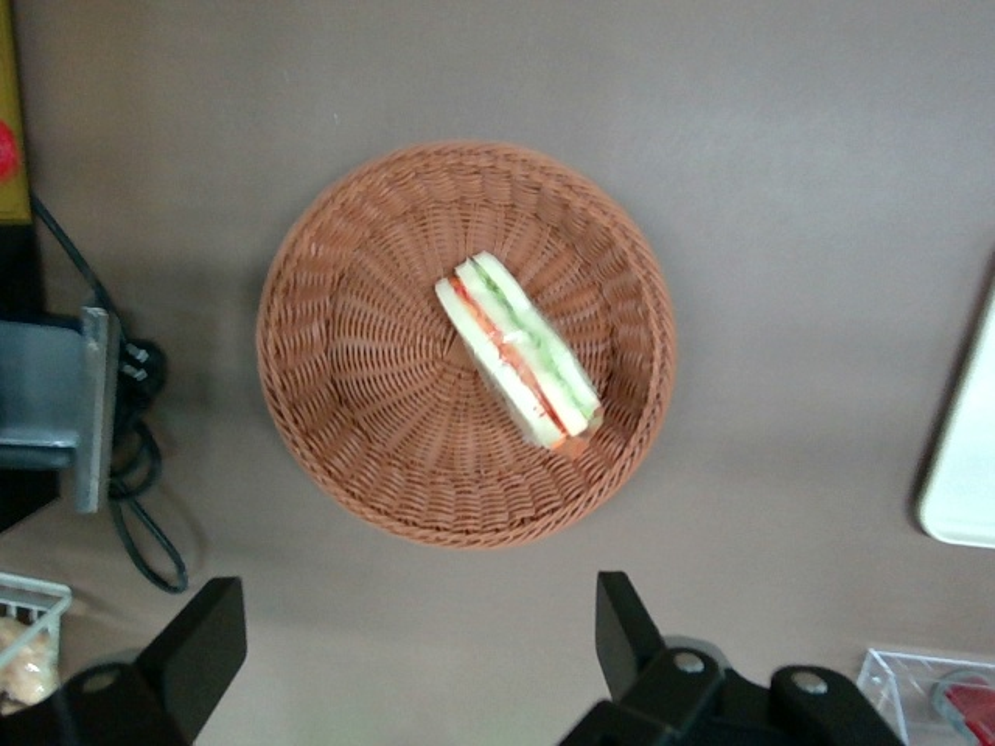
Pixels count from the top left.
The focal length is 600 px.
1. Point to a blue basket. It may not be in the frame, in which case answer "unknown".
unknown
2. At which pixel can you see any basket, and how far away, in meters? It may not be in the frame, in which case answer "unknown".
359,421, 0.482m
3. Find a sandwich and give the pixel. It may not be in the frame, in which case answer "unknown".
516,352
